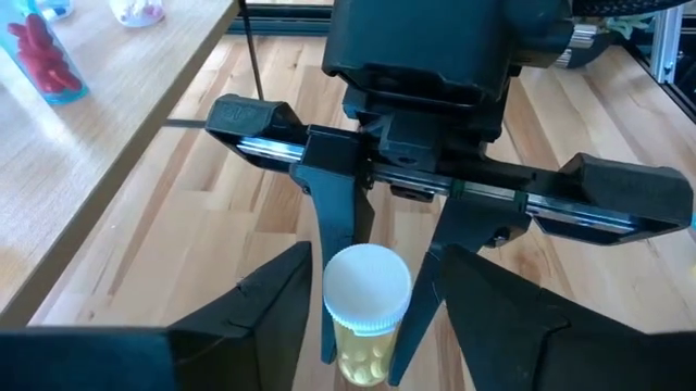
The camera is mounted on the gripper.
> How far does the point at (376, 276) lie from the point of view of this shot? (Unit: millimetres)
The distance between the lens and the point at (376, 276) is 96 mm.
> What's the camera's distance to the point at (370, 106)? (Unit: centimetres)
The camera sees the point at (370, 106) at a depth of 14.4 cm.
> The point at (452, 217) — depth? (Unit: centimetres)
The distance from the camera to the point at (452, 217) is 14.3 cm.
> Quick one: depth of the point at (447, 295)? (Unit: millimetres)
The range from the camera to the point at (447, 295) is 98 mm.
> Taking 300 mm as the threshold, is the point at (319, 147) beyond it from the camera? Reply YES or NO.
NO
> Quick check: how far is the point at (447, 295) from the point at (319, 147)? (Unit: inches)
Going straight from the point at (447, 295) to the point at (319, 147) covers 3.0 in.
